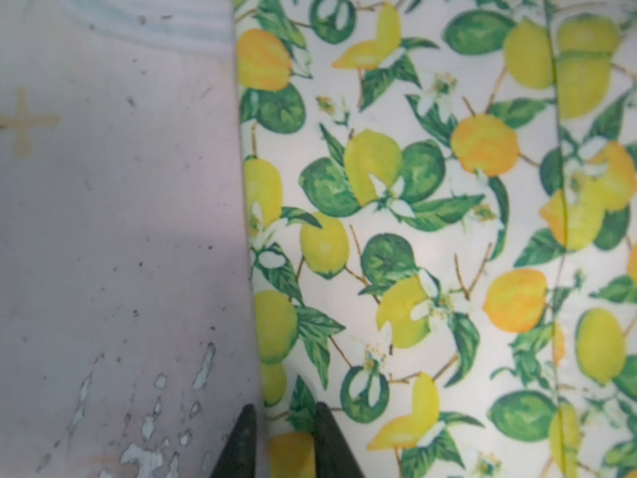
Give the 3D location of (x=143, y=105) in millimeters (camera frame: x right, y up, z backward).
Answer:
(-65, 46, -93)

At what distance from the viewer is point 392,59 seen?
0.349 feet

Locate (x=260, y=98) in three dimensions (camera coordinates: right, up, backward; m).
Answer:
(-0.022, 0.048, -0.099)

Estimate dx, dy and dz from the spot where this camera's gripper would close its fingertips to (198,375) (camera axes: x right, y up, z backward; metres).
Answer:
(-0.032, 0.009, 0.003)

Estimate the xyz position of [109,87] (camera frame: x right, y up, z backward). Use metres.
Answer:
(-0.077, 0.052, -0.092)

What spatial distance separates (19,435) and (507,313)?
0.18m

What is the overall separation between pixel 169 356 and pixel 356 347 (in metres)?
0.07

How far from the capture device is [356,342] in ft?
0.32

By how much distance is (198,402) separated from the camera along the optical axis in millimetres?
88

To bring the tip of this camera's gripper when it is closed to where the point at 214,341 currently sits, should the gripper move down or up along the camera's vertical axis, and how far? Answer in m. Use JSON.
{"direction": "up", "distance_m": 0.020}

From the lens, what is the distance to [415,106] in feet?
0.35

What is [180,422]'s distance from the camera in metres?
0.09

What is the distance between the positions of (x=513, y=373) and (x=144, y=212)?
145 millimetres

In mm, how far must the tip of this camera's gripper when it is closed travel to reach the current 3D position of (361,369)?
29

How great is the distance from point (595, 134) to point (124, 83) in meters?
0.17

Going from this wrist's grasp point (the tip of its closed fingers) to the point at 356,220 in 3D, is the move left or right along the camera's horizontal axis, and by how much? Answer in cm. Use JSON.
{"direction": "right", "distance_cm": 2.4}

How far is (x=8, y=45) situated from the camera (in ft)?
0.28

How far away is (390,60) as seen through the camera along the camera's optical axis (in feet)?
0.35

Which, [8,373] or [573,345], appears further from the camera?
[573,345]

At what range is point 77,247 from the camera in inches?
3.39

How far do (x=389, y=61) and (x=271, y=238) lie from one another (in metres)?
0.08

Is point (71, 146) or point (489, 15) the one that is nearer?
point (71, 146)

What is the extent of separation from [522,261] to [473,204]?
0.086 ft

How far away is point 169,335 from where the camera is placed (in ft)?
0.29

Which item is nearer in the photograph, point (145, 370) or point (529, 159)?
point (145, 370)
